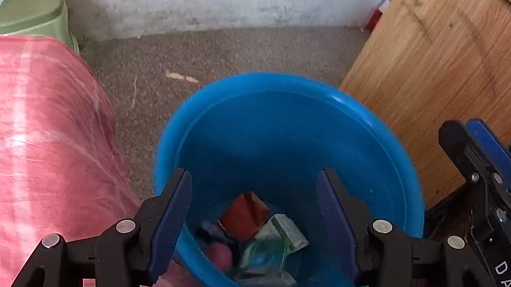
Query: Can the hand, opened 14 cm, get around the red carton at x=245, y=212? Yes or no?
Result: Yes
Query: What's the length of the vector from the pink checked cloth at x=31, y=160 to the white-green packet at x=285, y=232?
Result: Straight line: 39.5 cm.
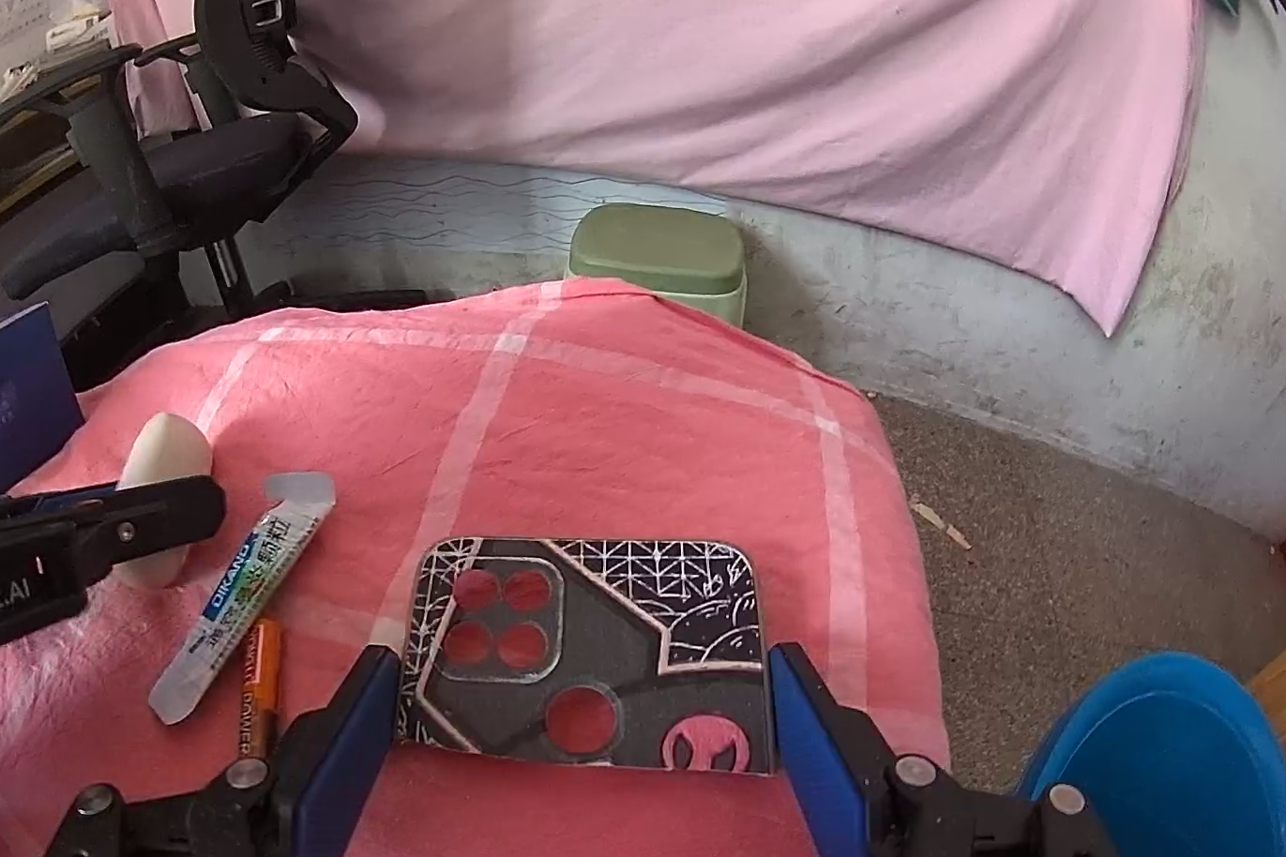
Query: What's the length of the vector from the orange battery at x=258, y=689 to the toothpaste sachet at x=249, y=605?
Result: Straight line: 2.3 cm.
